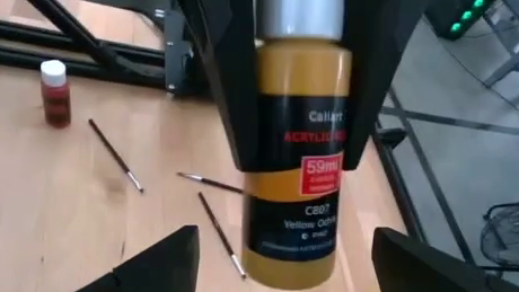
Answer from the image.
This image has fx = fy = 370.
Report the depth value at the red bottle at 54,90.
roughly 0.458 m
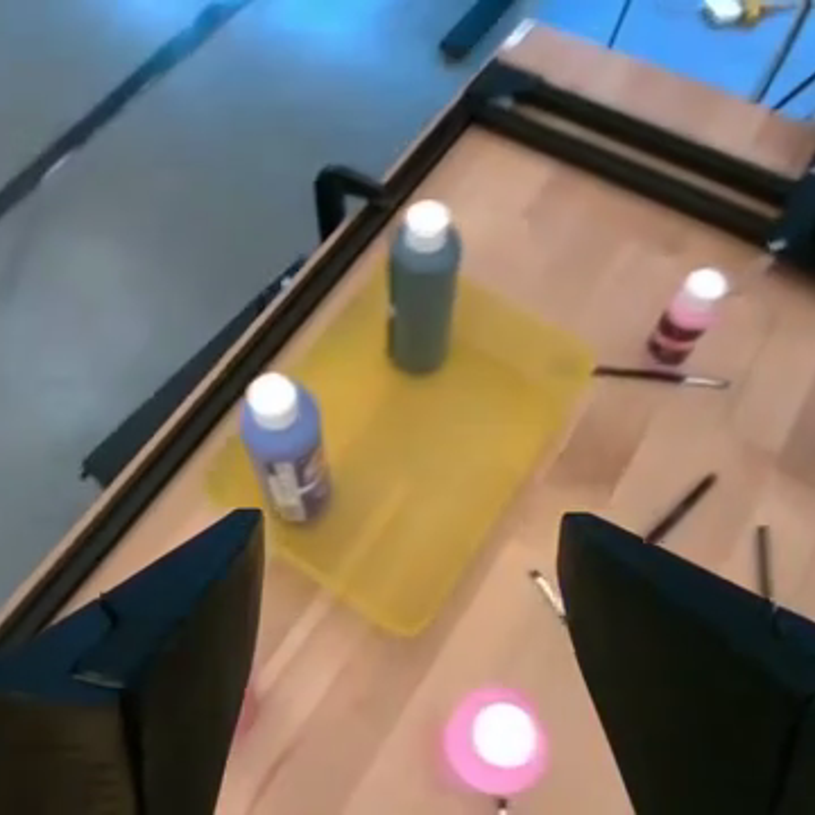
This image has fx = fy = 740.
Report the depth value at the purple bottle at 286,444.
roughly 0.433 m
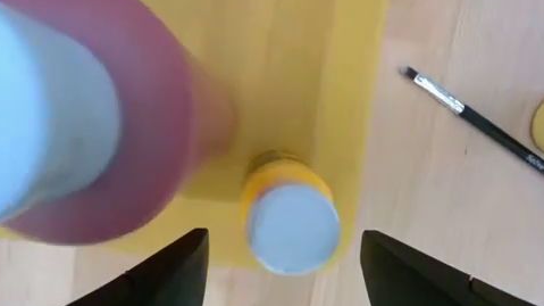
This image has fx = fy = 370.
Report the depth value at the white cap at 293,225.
roughly 0.104 m
